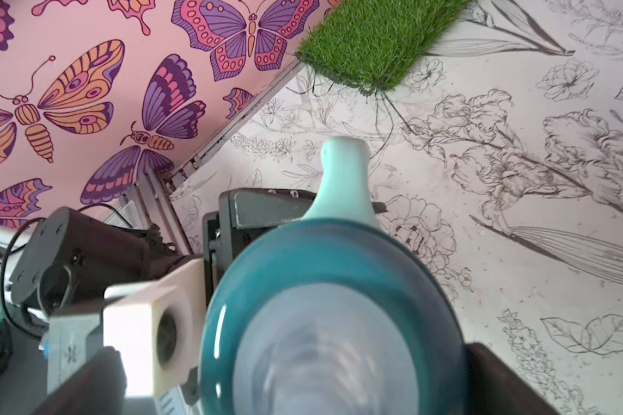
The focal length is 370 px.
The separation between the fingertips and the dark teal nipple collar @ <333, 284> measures 2.9 centimetres.
